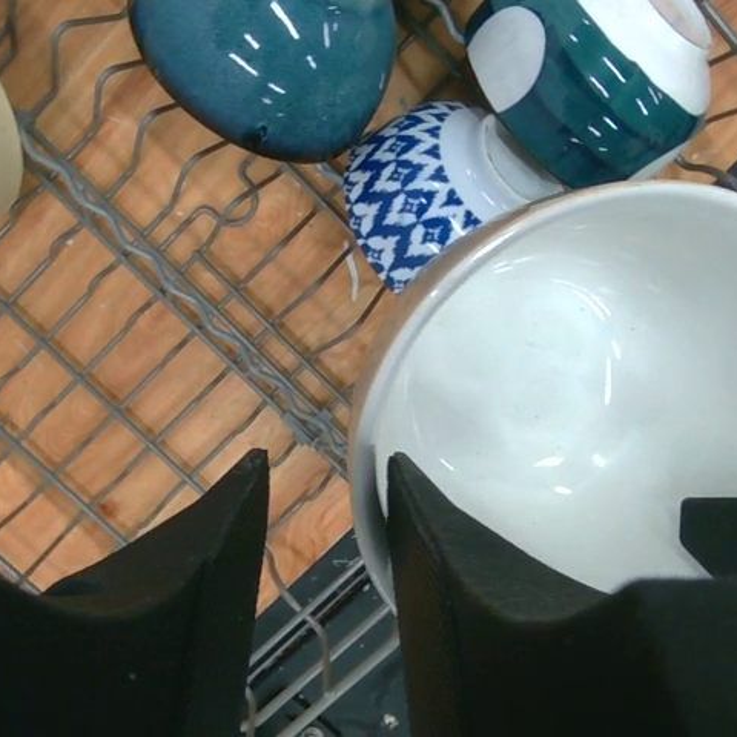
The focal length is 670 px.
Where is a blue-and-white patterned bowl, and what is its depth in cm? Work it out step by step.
Pixel: (436, 177)
Opposite edges: (355, 231), (504, 138)
Size in pixels = √((504 - 355)² + (231 - 138)²) = 176 px
Actual size ≈ 7.4 cm
Depth = focal length · actual size / size in pixels = 670 · 7.4 / 176 = 28.2 cm
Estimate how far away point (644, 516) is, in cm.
18.2
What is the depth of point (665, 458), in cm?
18.0
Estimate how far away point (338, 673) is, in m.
0.426
